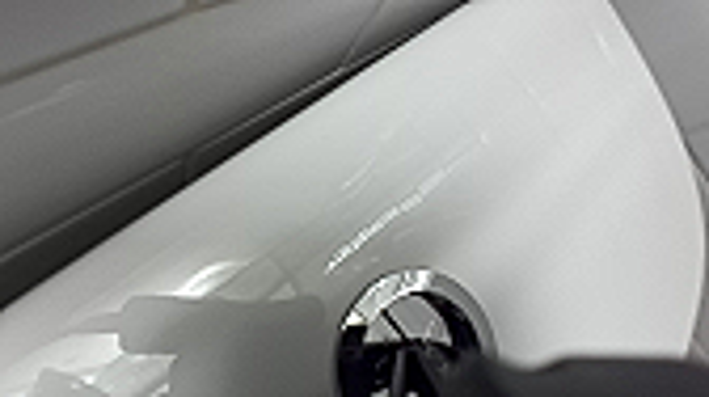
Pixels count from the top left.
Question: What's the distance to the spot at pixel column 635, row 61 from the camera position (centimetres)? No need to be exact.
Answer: around 23 cm

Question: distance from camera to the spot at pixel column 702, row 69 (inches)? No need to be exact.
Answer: around 10 in

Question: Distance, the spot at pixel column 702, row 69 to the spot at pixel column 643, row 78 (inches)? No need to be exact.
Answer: around 2 in

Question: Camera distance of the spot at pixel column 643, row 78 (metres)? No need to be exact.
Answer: around 0.23 m

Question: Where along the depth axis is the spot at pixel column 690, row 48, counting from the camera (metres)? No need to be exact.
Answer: around 0.25 m

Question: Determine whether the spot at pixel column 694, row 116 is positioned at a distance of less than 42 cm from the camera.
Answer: yes

